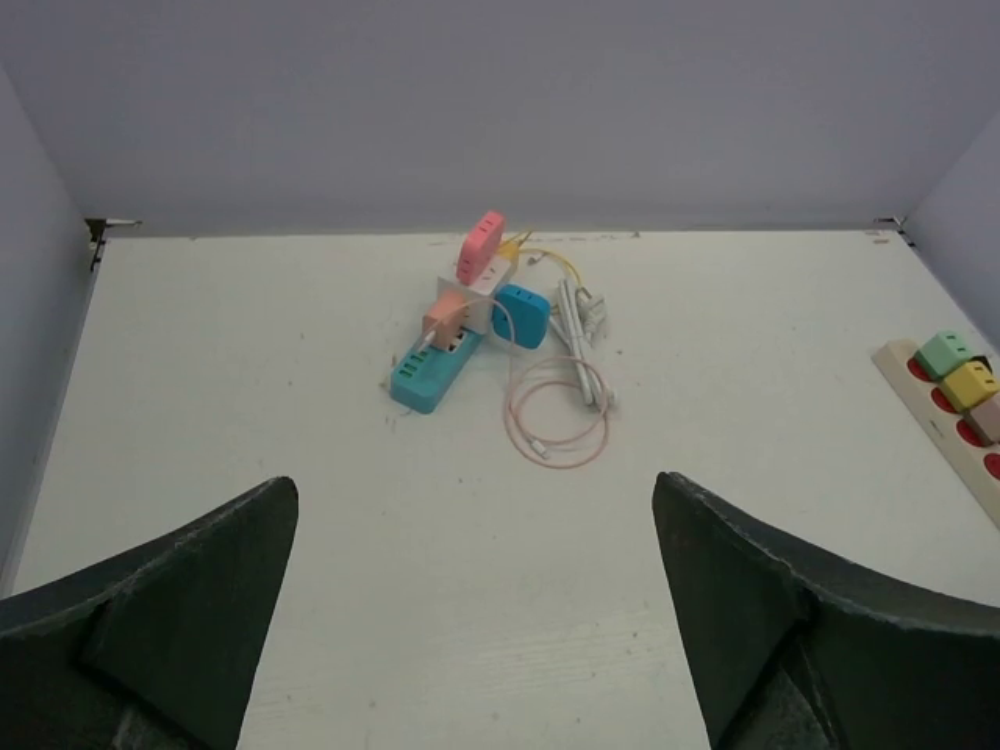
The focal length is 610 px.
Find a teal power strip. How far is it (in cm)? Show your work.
Location: (422, 378)
Edge pixels: (413, 350), (454, 379)
Size in the image = sqrt((454 - 413)**2 + (379 - 350)**2) = 50 px
Physical size ~ 5.1 cm
Depth = focal length * physical size / size in the image = 610 * 5.1 / 50 = 62.2 cm
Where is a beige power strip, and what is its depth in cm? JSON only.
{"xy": [971, 460], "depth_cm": 65.7}
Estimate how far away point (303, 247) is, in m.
0.73
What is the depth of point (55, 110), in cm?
60.9
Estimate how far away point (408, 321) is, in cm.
68.3
